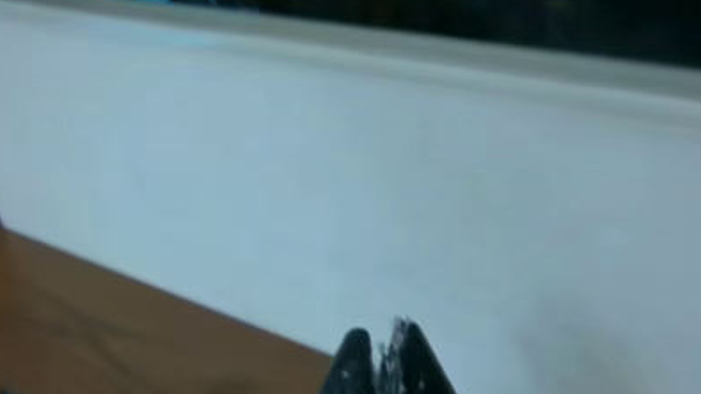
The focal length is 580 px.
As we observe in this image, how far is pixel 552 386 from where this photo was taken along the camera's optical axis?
0.550 meters

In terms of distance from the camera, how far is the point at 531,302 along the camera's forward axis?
0.518m

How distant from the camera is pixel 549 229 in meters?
0.475

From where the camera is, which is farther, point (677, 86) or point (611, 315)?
point (611, 315)

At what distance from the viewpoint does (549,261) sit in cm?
49.0

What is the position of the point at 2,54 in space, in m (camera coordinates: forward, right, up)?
(0.716, -0.431, 0.177)

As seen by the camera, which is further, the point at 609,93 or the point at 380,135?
the point at 380,135

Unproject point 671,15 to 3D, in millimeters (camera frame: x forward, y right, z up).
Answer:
(475, 274, 155)

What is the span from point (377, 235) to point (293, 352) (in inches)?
8.30

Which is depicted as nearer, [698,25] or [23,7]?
[698,25]

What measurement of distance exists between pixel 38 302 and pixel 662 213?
741 millimetres

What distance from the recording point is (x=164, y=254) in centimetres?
74.8

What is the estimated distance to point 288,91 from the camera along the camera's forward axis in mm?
537

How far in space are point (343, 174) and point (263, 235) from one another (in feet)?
0.470

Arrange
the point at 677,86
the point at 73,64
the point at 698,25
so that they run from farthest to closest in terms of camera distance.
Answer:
the point at 73,64
the point at 698,25
the point at 677,86

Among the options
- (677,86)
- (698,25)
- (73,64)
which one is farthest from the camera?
(73,64)

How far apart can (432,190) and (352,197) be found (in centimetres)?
8.6

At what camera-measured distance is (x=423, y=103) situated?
477mm

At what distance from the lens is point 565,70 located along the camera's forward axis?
43.0 cm

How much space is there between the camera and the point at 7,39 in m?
0.699

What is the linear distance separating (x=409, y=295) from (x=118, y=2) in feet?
1.488

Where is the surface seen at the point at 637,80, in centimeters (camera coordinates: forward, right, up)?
(40.8, 20.9, 8.4)

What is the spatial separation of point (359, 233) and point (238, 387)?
0.754ft
